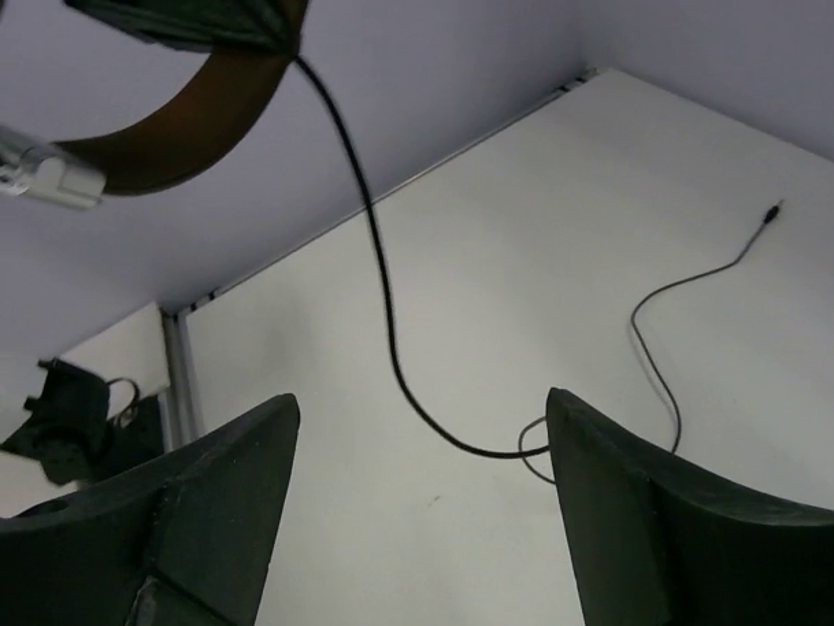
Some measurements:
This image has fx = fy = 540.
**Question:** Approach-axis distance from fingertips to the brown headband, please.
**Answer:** 4.1 in

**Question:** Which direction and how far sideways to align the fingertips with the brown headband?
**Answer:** 4.3 in to the left

